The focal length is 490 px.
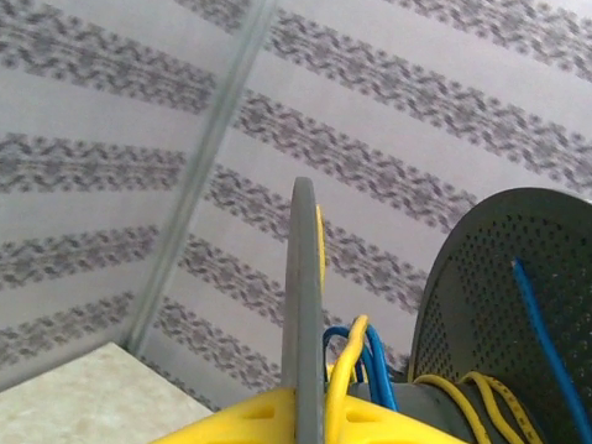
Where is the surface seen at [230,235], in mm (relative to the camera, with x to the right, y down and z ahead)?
(-113, 24, 845)

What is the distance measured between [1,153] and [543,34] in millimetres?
684

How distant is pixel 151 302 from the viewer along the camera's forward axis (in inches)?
35.27

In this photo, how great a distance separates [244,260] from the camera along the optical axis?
840mm

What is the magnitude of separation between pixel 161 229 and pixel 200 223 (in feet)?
0.23

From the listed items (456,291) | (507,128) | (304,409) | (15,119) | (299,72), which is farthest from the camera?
(299,72)

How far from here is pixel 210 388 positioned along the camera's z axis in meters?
0.88

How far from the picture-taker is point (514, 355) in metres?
0.15

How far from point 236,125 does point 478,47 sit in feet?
1.28

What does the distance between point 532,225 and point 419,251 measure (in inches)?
23.97

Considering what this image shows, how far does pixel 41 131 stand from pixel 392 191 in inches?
18.75

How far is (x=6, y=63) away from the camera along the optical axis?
476 mm

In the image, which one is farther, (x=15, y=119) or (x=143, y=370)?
(x=143, y=370)

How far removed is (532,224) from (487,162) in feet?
1.95

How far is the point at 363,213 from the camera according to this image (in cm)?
76.1

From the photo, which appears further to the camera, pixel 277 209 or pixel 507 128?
pixel 277 209

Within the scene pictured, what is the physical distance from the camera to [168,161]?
30.90 inches

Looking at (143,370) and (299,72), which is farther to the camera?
(143,370)

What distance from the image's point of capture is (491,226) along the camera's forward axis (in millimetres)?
164

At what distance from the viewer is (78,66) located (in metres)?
0.55

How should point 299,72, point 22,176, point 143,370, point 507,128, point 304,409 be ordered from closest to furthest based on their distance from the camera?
point 304,409
point 22,176
point 507,128
point 299,72
point 143,370

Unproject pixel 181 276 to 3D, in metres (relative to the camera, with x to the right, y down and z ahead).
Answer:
(-0.208, 0.099, 0.885)

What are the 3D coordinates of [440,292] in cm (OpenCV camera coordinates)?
(6.2, 3.0, 20.4)
